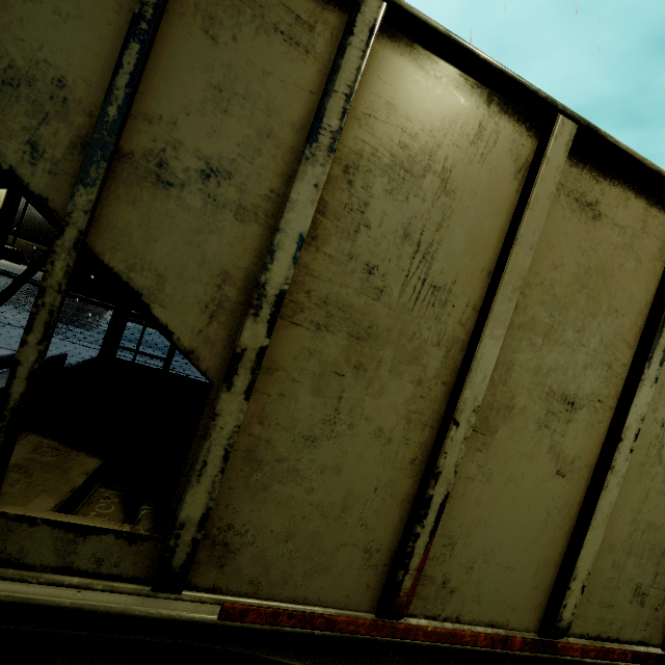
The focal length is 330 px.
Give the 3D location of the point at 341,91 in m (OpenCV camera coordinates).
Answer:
(0.04, -1.06, 1.46)

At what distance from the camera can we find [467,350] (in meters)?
1.79

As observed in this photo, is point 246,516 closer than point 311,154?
No

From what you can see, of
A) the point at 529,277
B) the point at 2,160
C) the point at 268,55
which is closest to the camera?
the point at 2,160

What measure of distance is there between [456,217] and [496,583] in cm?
214

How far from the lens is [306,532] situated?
66.1 inches

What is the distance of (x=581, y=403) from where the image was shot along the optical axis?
2.02 m

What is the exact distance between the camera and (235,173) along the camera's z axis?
1.46 metres

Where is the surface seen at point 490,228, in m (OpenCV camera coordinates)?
(0.85, -0.56, 1.78)

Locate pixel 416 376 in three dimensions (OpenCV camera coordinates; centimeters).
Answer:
(44, 23, 175)

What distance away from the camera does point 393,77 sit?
1588mm

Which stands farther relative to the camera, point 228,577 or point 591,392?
point 591,392

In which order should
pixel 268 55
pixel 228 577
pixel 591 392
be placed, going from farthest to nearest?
pixel 591 392 → pixel 228 577 → pixel 268 55

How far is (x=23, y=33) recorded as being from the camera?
4.10 ft

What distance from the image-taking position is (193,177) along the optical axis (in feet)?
4.67

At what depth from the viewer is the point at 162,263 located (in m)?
1.42

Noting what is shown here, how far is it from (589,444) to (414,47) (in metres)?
2.43

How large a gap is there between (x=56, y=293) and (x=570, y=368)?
262cm

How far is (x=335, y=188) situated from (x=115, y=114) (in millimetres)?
919

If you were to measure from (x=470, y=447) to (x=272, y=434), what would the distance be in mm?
1101

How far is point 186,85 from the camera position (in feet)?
4.56

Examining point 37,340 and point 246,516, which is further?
point 246,516

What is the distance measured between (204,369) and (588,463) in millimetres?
2344
